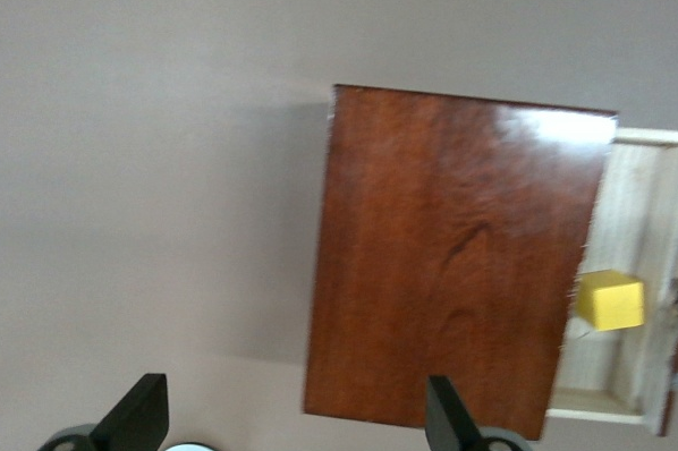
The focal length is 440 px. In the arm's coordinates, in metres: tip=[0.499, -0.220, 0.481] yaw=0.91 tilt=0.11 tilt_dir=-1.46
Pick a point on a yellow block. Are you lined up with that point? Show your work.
Yellow block: at (609, 301)
Going straight down, the gripper lands at: (337, 248)
Error right in the picture ~ 0.287 m
Error up in the picture ~ -0.069 m
Picture right, in the arm's axes = (cos(yaw), sin(yaw)) = (cos(0.91), sin(0.91)) = (0.614, 0.790)
Picture up, in the arm's axes = (-sin(yaw), cos(yaw)) = (-0.790, 0.614)
Move = error right * picture right + error up * picture up = 0.287 * (0.614, 0.790) + (-0.069) * (-0.790, 0.614) = (0.231, 0.184) m
New position = tip + move = (0.499, -0.220) + (0.231, 0.184) = (0.730, -0.036) m
Length of the move = sqrt(0.231**2 + 0.184**2) = 0.295 m
Lined up (within 0.02 m)? 0.295 >= 0.02, so no
